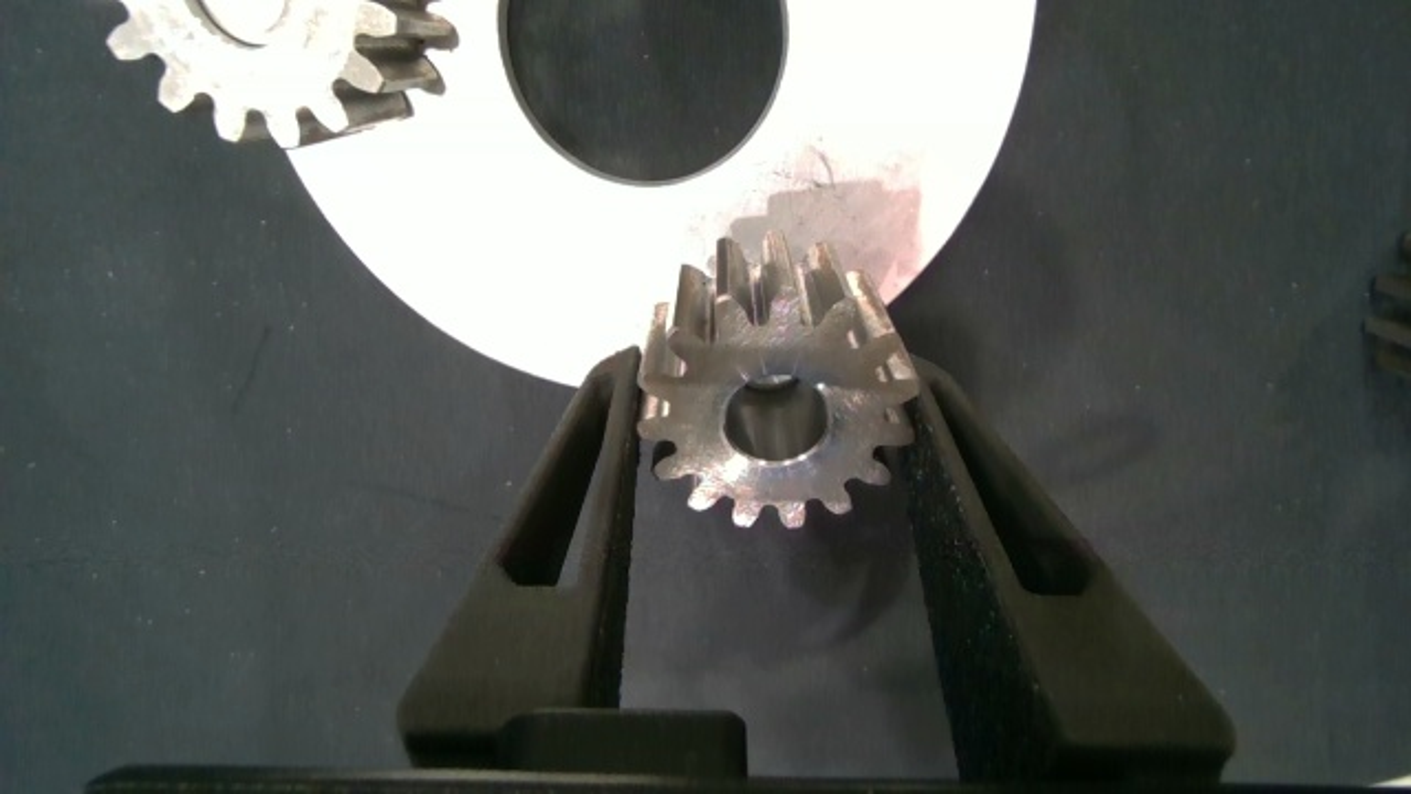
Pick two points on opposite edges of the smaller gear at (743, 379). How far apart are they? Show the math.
Actual span ≈ 4.0 cm
Edges: (640, 375), (917, 386)
Span in the image = √((917 − 640)² + (386 − 375)²) = 277 px
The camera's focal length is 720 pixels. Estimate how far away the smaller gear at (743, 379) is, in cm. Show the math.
Distance = focal length × actual span ÷ span in the image = 720 × 4.0 ÷ 277 = 10.4 cm
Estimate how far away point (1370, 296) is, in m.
0.159
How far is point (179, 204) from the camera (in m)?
0.140
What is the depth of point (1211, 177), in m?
0.147
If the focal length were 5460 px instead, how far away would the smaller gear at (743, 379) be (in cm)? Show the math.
Distance = focal length × actual span ÷ span in the image = 5460 × 4.0 ÷ 277 = 78.8 cm
